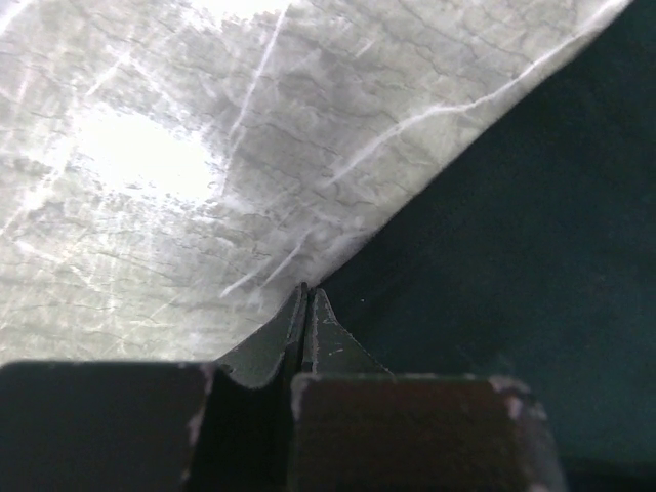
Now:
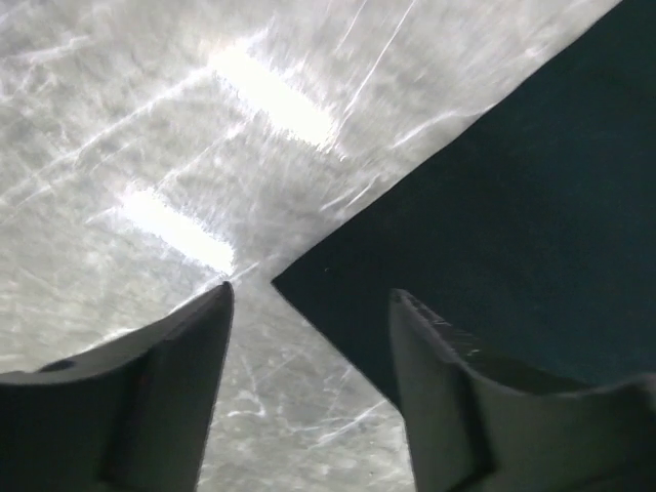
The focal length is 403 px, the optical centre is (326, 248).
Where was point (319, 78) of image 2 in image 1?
[168, 78]
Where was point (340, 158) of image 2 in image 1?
[239, 213]
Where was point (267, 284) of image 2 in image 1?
hidden
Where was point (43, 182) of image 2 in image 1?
out of view
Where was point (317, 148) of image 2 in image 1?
[194, 203]
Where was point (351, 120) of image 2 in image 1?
[245, 148]
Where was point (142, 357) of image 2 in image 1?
on the gripper
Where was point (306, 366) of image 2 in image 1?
hidden
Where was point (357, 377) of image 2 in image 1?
hidden
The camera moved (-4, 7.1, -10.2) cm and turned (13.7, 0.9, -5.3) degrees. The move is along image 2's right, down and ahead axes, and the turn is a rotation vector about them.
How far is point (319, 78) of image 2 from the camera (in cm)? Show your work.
Same point in image 1: (168, 78)
Lens distortion: small
With the camera's turn undone = (168, 78) rotated by (-13.7, -0.9, 5.3) degrees = (183, 169)
Disparity in x = 183 - 319 = -136 px
Pixels from centre = 183 - 326 = -143 px
Depth = (focal length * move right - pixels from centre * move ahead) / disparity = (403 * (-4) - (-143) * (-10.2)) / (-136) = (-1612 - 1458.6) / (-136) = -3070.6 / (-136) = 22.6 cm
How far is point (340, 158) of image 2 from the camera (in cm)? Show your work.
Same point in image 1: (239, 213)
Lens distortion: small
With the camera's turn undone = (239, 213) rotated by (-13.7, -0.9, 5.3) degrees = (231, 302)
Disparity in y = 302 - 158 = 144 px
Pixels from centre = 302 - 248 = 54 px
Depth = (focal length * move down - pixels from centre * move ahead) / disparity = (403 * 7.1 - 54 * (-10.2)) / 144 = (2861.3 - (-550.8)) / 144 = 3412.1 / 144 = 23.7 cm
